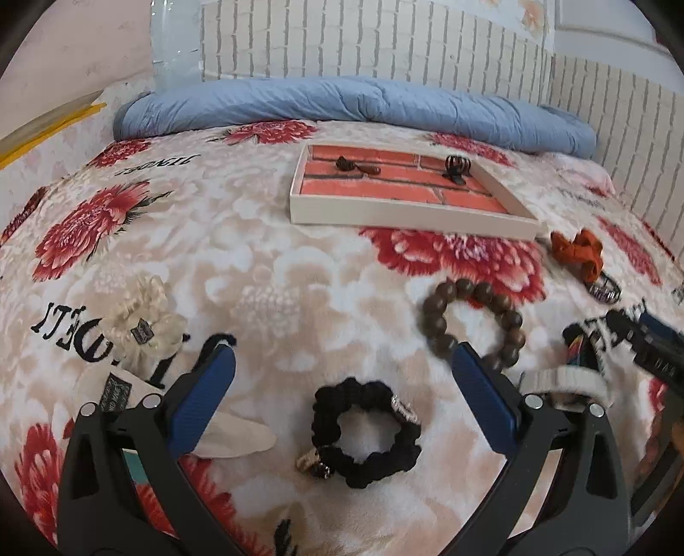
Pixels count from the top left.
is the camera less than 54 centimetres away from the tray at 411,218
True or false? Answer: true
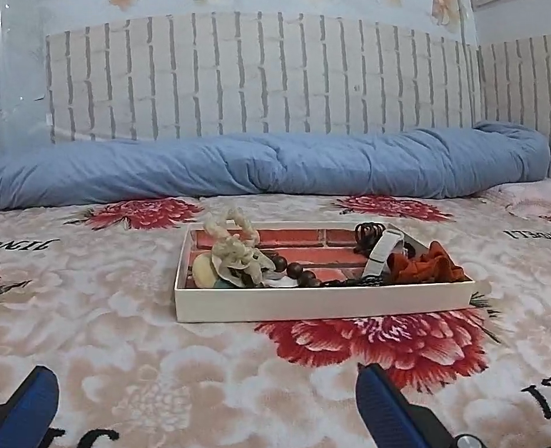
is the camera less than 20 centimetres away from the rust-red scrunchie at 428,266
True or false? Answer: false
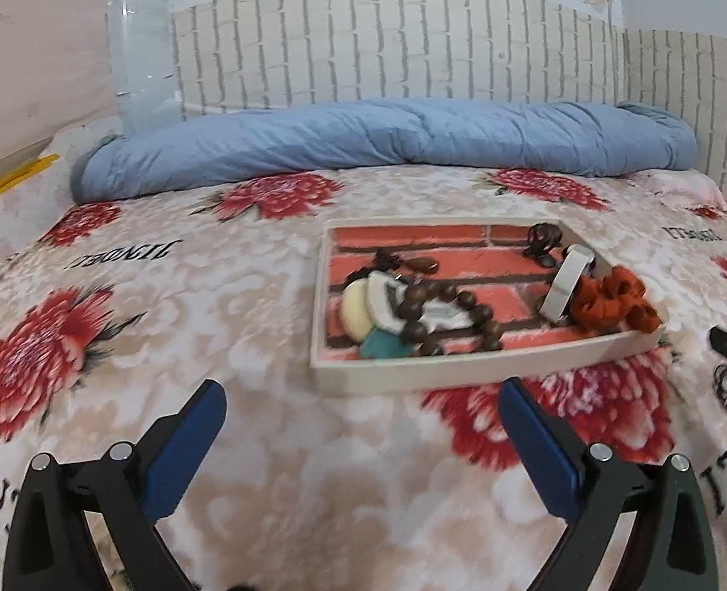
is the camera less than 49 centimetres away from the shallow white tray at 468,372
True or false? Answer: true
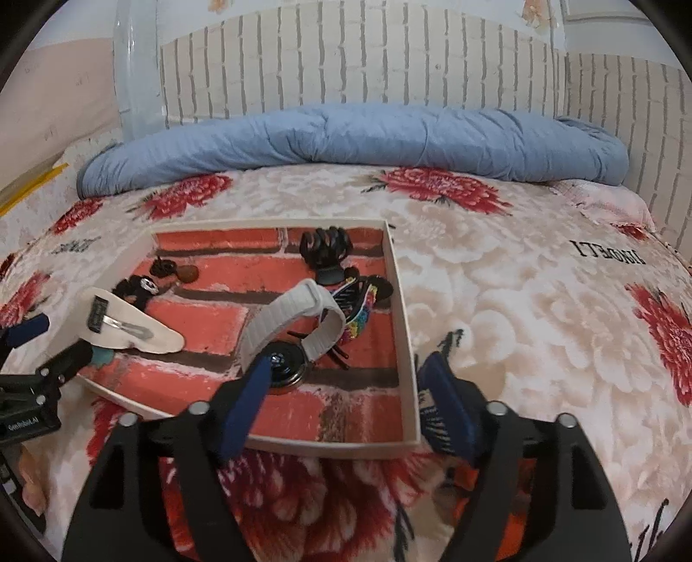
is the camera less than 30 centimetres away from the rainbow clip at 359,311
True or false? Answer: true
